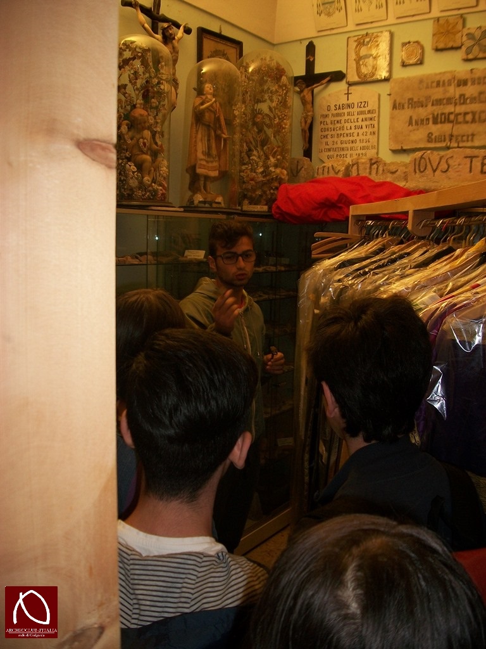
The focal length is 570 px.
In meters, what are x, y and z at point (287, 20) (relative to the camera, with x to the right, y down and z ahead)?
(0.33, -2.24, 4.17)

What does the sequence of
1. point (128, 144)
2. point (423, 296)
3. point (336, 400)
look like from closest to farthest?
point (336, 400)
point (423, 296)
point (128, 144)

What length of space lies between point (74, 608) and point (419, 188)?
12.0ft

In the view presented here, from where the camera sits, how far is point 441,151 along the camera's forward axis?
3682mm

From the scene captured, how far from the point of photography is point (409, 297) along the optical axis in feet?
4.83

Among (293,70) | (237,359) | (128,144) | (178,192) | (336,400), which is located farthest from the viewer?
(293,70)

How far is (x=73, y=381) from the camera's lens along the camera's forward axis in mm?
410

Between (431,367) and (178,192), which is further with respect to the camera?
(178,192)

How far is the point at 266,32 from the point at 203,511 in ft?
13.2

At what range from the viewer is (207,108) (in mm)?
3221

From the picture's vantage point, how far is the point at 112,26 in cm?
40

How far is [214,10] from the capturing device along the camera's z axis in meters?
3.66

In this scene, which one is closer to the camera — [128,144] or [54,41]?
[54,41]

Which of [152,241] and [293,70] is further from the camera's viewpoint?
[293,70]

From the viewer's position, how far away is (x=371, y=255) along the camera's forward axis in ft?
6.89

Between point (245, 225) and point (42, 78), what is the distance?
7.81 feet

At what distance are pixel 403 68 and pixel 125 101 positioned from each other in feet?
6.65

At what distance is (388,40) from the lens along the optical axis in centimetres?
376

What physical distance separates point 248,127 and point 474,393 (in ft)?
8.75

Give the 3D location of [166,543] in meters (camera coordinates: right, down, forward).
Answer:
(-0.12, 0.33, 0.86)

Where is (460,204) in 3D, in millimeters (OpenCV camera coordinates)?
(564, -311, 1469)

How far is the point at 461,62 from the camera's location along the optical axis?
3.55 m

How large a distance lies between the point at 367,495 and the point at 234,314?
134 cm
